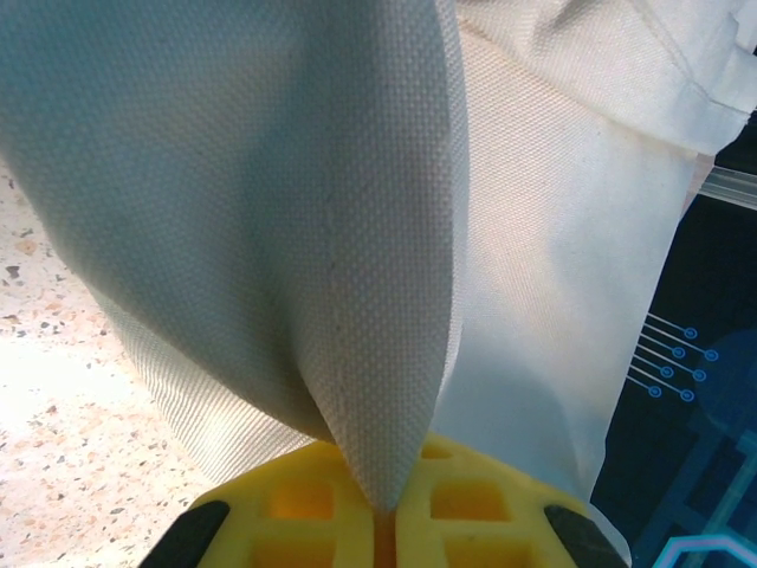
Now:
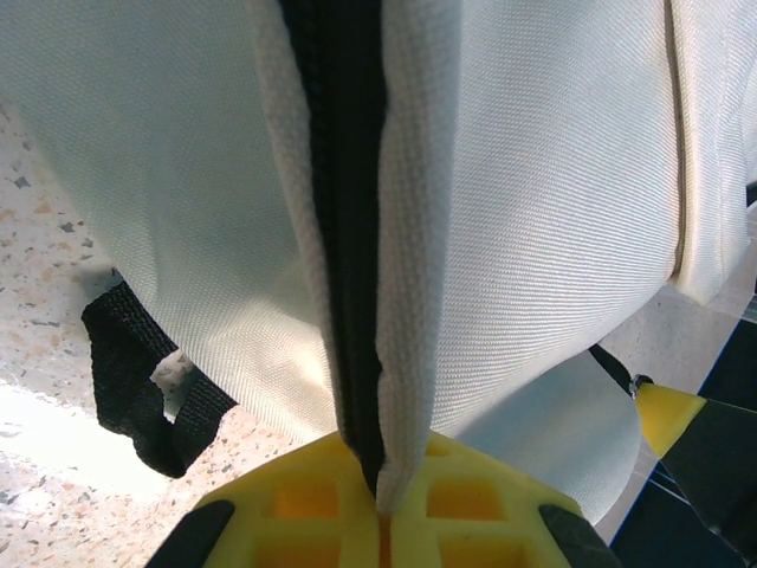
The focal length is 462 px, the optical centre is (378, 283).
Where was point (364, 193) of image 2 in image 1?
moved
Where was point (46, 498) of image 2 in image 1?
out of view
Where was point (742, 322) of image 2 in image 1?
[698, 197]
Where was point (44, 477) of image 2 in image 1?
out of view
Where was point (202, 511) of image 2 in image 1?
on the gripper
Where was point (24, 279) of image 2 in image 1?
out of view
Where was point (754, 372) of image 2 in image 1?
[704, 248]
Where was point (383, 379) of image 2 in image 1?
moved
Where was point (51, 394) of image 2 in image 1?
out of view
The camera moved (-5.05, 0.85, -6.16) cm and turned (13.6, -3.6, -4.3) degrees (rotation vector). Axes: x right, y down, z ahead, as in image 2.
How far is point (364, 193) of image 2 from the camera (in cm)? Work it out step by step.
Same point in image 1: it moved, so can't triangulate
Depth ≈ 5.0 cm
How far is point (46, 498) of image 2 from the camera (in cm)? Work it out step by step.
Same point in image 1: out of view, so can't triangulate
Depth ≈ 13.7 cm
